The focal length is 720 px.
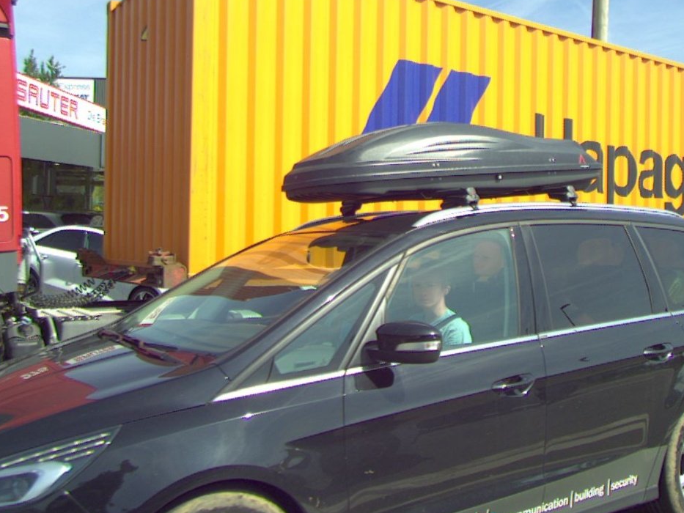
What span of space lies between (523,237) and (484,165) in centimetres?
51

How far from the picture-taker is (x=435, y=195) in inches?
149

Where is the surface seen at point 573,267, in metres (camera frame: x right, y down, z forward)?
(1.20, 0.06, 3.73)

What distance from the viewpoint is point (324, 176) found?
6.69 m

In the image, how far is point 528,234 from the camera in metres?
3.53

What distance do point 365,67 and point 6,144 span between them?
3278 millimetres

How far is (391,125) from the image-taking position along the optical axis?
7107 mm

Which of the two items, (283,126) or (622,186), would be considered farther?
(283,126)

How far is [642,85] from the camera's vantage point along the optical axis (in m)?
9.54

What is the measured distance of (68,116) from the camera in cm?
543

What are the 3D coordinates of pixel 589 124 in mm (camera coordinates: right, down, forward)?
(3062, -1566, 8877)

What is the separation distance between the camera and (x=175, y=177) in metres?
7.92

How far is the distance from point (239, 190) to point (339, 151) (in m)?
1.00

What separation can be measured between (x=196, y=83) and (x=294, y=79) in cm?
152

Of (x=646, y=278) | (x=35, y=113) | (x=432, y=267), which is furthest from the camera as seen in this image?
(x=35, y=113)

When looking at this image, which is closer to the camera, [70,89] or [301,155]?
[70,89]

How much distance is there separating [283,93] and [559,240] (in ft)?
11.0

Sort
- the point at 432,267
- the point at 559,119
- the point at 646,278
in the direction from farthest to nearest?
the point at 559,119 → the point at 646,278 → the point at 432,267

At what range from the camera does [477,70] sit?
25.6 ft

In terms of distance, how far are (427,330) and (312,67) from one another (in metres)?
3.18

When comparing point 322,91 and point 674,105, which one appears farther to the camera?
point 674,105

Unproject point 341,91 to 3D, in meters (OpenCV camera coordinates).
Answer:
(0.00, -1.48, 6.72)

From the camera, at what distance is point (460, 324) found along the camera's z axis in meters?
3.09
